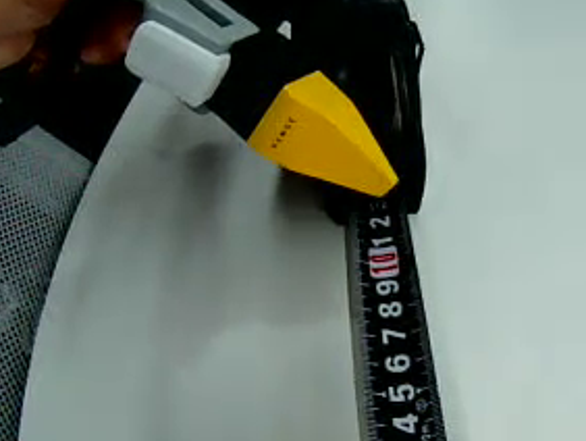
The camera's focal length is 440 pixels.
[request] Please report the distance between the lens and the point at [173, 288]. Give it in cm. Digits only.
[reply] 19.4
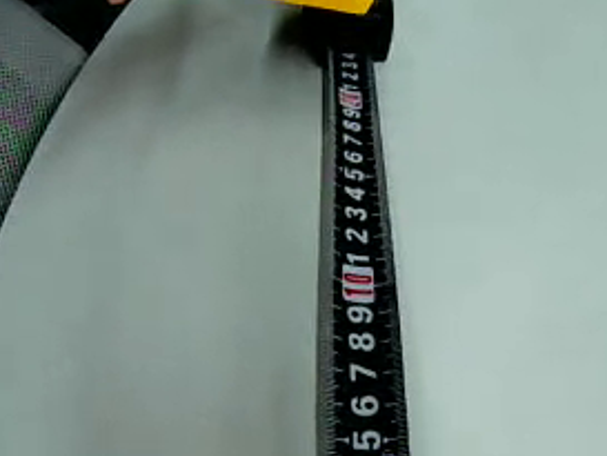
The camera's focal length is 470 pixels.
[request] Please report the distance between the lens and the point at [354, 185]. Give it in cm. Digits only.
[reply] 16.2
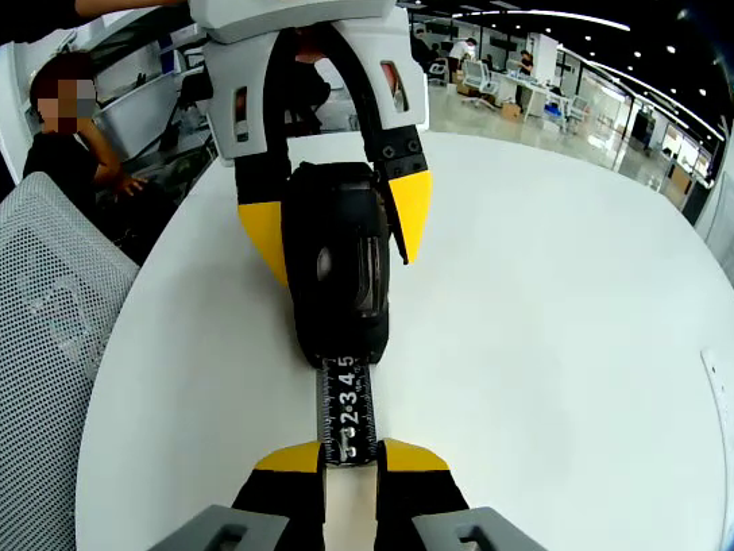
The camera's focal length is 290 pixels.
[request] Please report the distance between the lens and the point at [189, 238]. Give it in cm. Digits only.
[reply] 22.7
